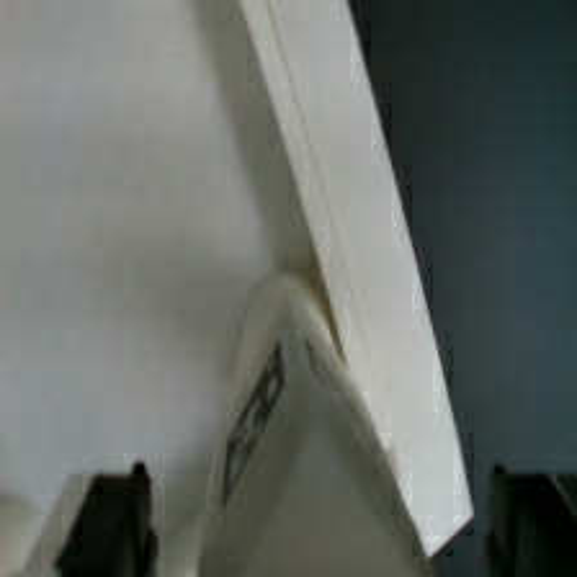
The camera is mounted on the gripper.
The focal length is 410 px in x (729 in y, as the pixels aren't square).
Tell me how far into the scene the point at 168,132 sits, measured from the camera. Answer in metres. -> 0.142 metres
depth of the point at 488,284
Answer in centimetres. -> 15.7 centimetres
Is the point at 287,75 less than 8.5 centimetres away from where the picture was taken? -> Nope
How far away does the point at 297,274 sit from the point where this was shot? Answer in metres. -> 0.149 metres
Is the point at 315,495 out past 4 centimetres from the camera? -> Yep
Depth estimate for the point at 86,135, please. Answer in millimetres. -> 140 millimetres
